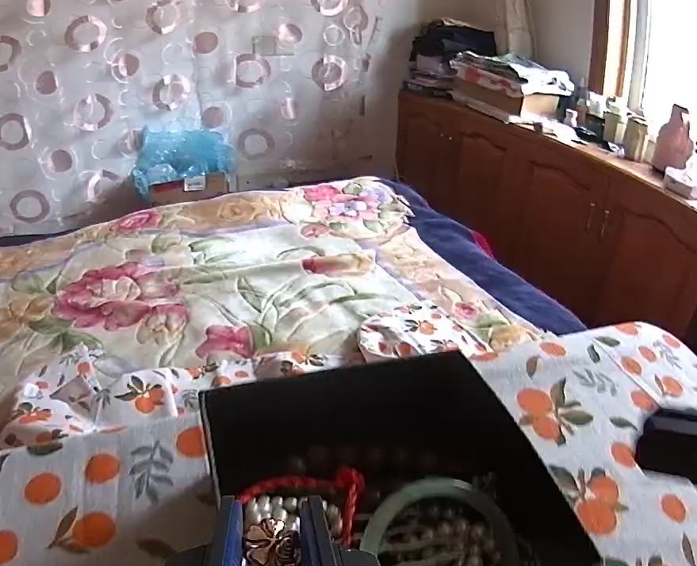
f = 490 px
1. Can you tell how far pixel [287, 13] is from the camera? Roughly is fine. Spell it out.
one hundred seventy-four centimetres
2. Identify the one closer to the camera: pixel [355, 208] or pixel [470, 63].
pixel [355, 208]
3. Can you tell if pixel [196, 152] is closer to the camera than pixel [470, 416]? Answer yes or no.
no
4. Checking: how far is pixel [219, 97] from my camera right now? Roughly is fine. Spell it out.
one hundred eighty-two centimetres
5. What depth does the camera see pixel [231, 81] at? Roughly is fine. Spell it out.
one hundred eighty-one centimetres
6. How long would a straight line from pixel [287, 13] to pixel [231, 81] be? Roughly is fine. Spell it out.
thirty-six centimetres
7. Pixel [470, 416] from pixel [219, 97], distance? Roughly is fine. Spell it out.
one hundred eighty-eight centimetres
